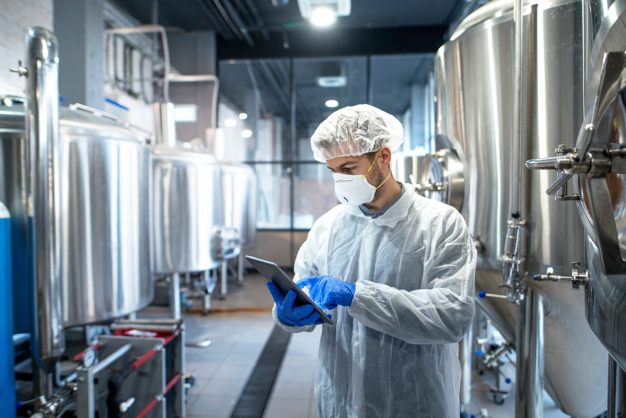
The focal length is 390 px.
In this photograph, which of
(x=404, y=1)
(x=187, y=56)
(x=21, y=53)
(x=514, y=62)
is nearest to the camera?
(x=514, y=62)

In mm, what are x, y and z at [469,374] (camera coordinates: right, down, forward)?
(865, 918, 2188)

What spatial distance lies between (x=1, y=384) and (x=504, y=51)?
2233 mm

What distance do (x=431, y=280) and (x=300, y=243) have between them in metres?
5.16

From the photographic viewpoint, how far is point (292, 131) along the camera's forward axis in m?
6.37

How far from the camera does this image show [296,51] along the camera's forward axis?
589 cm

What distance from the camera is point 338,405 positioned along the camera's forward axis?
1.16m

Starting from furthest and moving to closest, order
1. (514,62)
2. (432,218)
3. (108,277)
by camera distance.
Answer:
(108,277)
(514,62)
(432,218)

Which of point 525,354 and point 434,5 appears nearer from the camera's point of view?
point 525,354

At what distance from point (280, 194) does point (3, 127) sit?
16.4 feet

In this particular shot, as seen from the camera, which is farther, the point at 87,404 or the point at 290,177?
the point at 290,177

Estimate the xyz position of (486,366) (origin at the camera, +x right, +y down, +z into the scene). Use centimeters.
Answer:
(117, 107, 268)

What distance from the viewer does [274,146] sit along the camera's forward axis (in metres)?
6.71

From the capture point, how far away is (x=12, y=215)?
1.64 m

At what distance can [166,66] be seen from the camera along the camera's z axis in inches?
131

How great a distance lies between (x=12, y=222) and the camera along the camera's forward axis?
163cm

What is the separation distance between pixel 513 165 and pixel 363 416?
3.08 feet

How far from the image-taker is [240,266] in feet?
18.2

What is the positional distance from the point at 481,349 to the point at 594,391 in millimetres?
834

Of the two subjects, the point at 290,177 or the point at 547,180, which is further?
the point at 290,177

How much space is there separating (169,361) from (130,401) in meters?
0.40

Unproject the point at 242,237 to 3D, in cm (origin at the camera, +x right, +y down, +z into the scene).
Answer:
(-89, 36, 482)

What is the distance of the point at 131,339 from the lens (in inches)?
71.3
